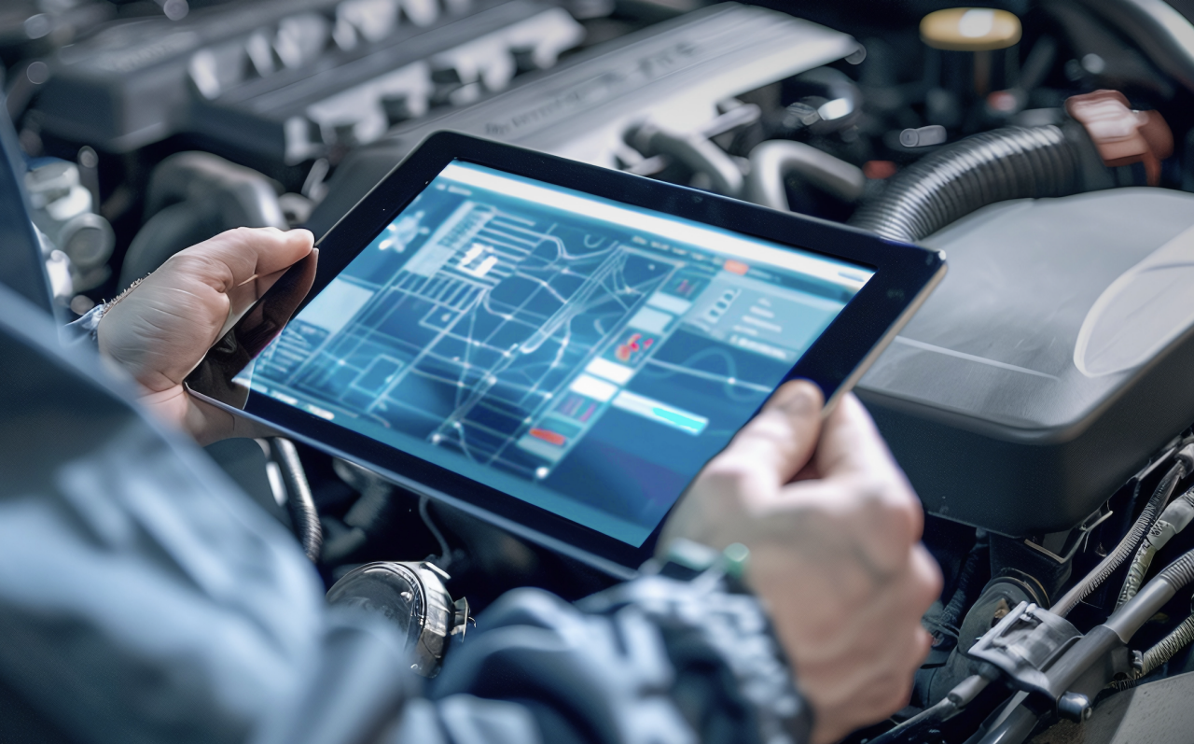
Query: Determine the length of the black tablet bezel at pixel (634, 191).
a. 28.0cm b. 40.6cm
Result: a. 28.0cm
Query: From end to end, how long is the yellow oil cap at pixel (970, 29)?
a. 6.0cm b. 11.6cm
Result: a. 6.0cm
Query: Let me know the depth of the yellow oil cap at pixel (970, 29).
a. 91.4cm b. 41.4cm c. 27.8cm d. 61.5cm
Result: a. 91.4cm
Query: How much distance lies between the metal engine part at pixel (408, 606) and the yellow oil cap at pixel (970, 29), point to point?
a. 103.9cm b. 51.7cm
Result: b. 51.7cm
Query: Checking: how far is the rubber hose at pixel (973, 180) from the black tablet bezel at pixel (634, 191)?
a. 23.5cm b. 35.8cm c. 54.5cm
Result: a. 23.5cm
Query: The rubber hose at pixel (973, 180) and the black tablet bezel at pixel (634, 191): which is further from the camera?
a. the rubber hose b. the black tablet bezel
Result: a. the rubber hose
